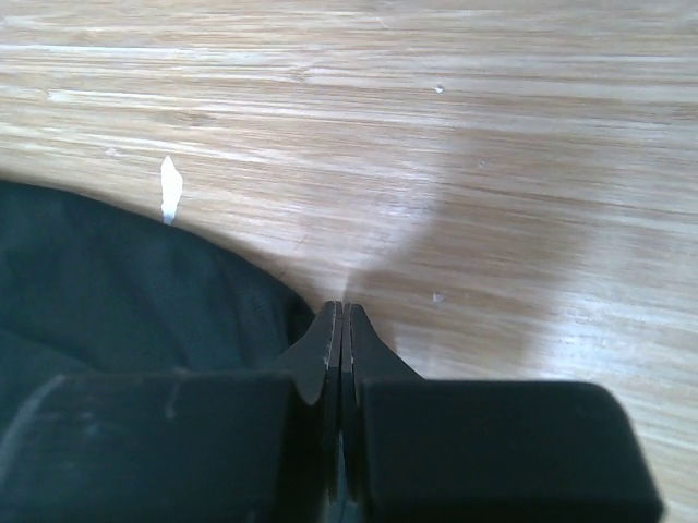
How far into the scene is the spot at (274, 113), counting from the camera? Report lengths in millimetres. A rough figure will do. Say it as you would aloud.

One hundred fifty-four millimetres

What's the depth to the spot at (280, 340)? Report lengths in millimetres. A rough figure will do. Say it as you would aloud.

One hundred seventy-one millimetres

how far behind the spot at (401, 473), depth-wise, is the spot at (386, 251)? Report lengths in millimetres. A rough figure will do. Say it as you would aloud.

One hundred twenty-one millimetres

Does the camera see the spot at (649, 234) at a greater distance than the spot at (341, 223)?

No

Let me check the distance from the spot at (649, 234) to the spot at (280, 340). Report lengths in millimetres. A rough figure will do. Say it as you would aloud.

One hundred thirty millimetres

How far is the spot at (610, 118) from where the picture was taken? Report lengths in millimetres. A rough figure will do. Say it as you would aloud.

One hundred eighteen millimetres

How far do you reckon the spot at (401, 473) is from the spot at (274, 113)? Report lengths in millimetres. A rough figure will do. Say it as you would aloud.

One hundred forty-four millimetres

